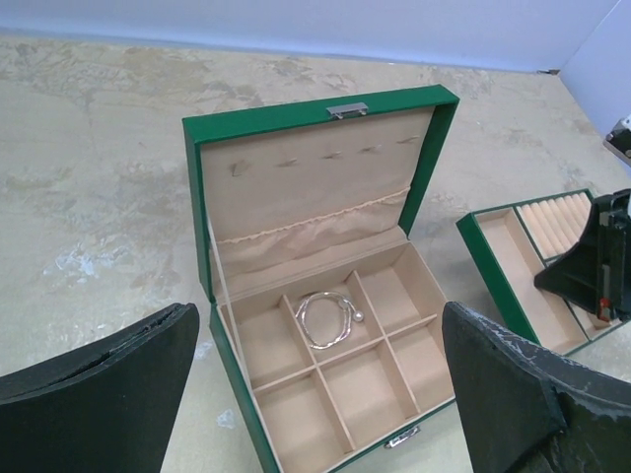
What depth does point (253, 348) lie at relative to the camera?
1.391 ft

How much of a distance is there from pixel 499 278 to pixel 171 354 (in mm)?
338

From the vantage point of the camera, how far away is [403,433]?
1.198ft

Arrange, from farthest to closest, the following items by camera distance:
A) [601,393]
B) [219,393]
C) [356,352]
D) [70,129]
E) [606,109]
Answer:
[606,109]
[70,129]
[356,352]
[219,393]
[601,393]

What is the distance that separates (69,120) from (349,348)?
0.42 metres

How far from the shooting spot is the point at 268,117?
0.30 metres

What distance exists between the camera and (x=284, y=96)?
63.2cm

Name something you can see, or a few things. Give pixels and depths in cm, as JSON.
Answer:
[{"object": "green box", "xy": [311, 112], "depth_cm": 30.5}]

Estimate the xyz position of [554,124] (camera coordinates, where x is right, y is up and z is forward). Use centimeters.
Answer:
(45.2, 21.2, 77.2)

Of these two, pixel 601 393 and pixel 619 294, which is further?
pixel 619 294

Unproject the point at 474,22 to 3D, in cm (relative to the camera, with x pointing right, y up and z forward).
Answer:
(28.8, 38.7, 74.6)

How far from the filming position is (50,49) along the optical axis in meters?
0.57

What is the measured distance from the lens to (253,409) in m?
0.35

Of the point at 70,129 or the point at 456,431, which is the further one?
the point at 70,129

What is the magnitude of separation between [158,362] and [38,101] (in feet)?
1.76

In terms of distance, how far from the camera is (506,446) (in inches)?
3.53

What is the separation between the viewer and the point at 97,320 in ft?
1.35

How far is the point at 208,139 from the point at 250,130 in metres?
0.03
